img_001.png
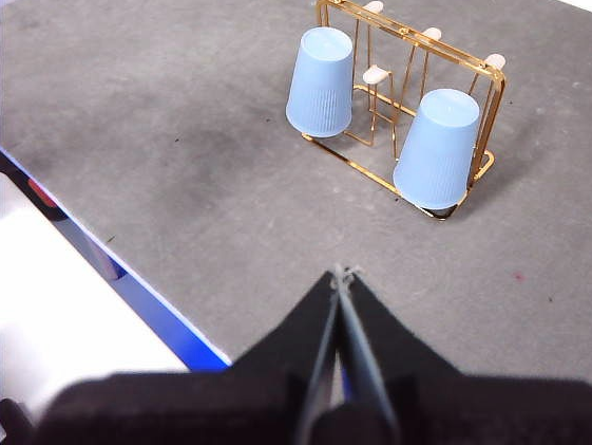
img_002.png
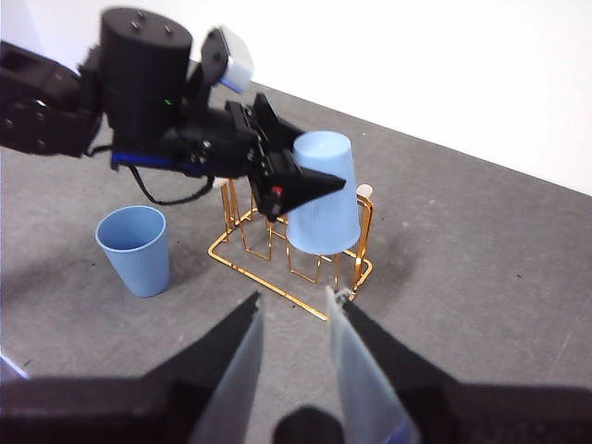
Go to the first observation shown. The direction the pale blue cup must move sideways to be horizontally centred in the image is left.
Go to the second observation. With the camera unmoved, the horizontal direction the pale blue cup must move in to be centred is right.
